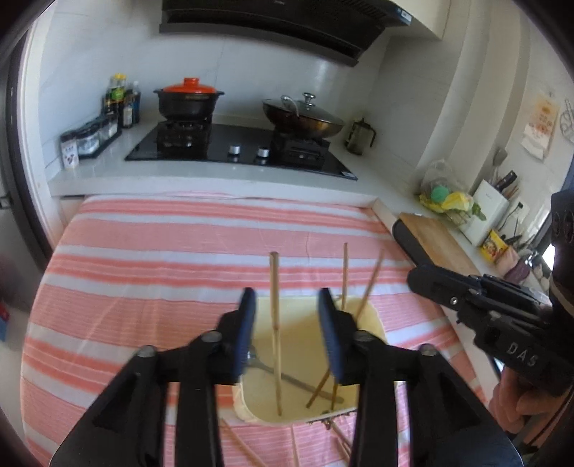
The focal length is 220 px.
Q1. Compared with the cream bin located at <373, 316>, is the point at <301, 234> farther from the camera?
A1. yes

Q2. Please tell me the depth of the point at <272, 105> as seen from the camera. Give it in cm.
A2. 64.1 cm

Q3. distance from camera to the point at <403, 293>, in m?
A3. 0.442 m

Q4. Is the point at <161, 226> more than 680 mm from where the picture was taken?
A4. no

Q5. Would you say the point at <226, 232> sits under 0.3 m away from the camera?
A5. no

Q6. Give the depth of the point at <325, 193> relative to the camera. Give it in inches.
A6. 24.2 in

